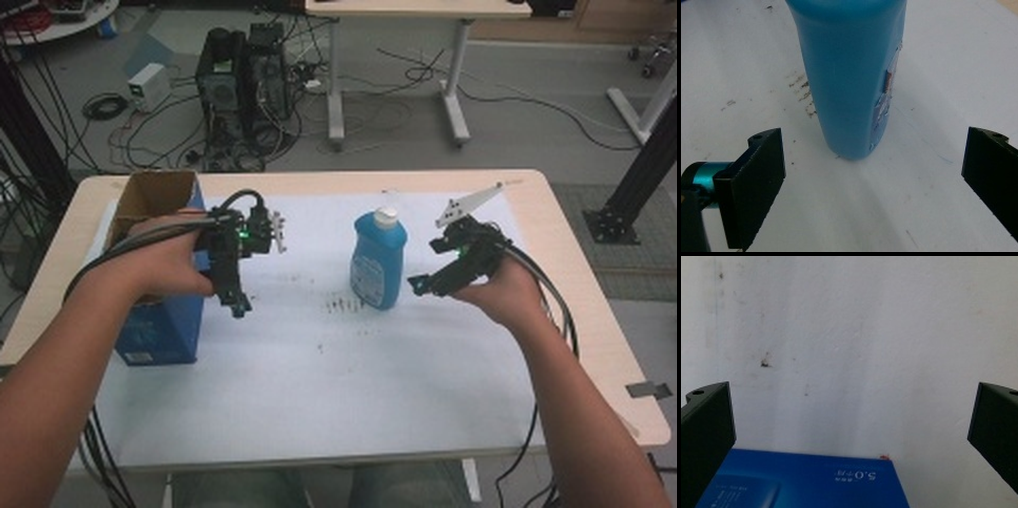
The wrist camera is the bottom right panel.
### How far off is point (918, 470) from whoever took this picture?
24.9 cm

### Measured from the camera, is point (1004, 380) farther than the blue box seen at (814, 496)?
Yep

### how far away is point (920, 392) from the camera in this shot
23.1 cm

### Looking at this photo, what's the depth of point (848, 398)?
22.8 cm

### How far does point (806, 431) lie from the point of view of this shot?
23.3 cm

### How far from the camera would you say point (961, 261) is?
20.8 cm

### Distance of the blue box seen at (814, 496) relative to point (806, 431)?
6.6 cm

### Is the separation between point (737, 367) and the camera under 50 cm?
Yep

